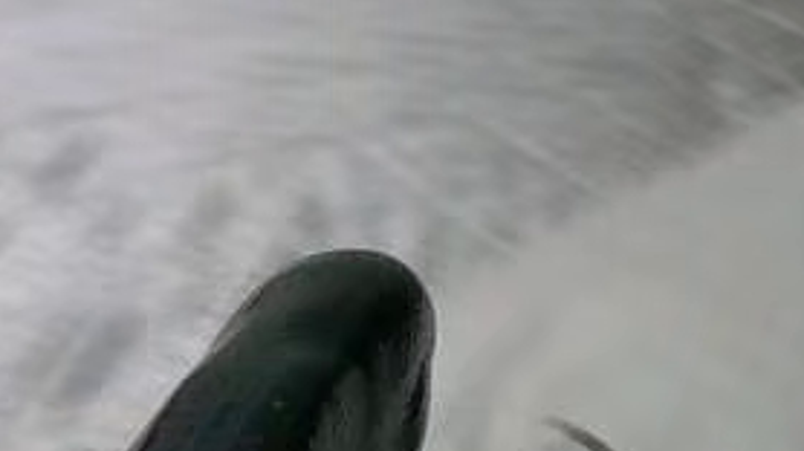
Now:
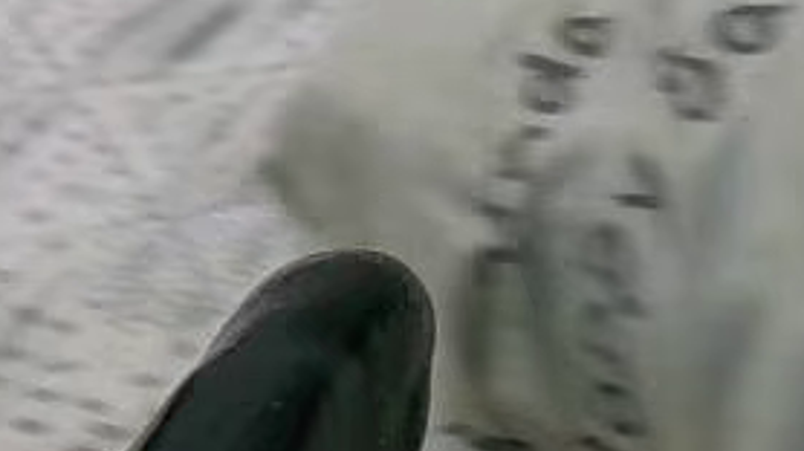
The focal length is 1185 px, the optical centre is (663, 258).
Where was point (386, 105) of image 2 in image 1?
out of view
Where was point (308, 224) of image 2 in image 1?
out of view
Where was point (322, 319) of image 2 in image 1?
on the gripper
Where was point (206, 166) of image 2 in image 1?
out of view
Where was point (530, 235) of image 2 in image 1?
out of view
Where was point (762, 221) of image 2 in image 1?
out of view
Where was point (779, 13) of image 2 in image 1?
out of view
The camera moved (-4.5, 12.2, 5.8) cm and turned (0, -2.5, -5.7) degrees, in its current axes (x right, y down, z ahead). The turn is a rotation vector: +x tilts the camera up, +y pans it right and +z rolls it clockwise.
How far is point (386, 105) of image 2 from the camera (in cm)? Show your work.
Match in image 1: out of view, so can't triangulate
Depth by eye ≈ 31.6 cm
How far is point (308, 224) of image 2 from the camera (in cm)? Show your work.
Match in image 1: out of view, so can't triangulate
Depth by eye ≈ 36.0 cm
